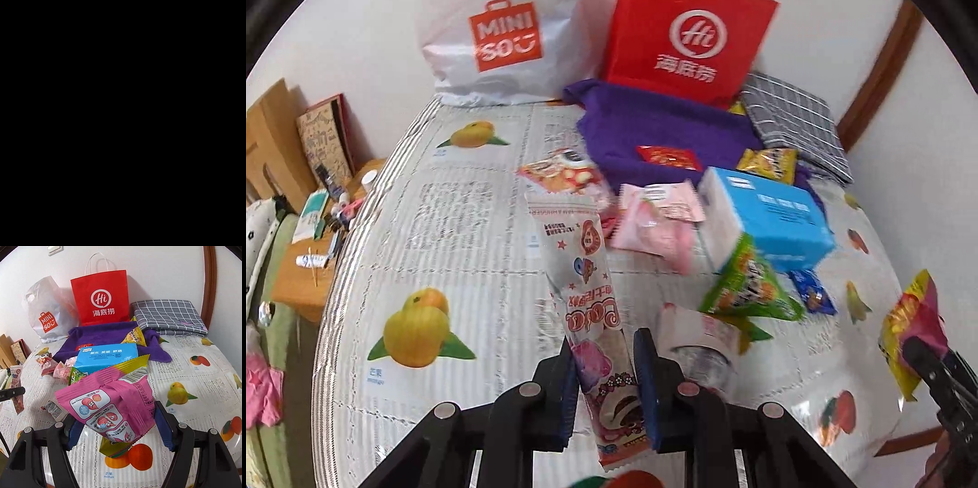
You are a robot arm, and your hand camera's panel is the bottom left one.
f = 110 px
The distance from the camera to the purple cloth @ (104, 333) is 47.8 cm.
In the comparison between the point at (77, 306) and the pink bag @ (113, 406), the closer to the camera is the pink bag @ (113, 406).
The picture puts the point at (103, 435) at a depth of 8.8 cm.
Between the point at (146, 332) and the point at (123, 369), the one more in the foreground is the point at (123, 369).
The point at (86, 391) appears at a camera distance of 9.0 cm.
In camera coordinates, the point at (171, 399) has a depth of 22.9 cm.
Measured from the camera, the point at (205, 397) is 21.7 cm away.
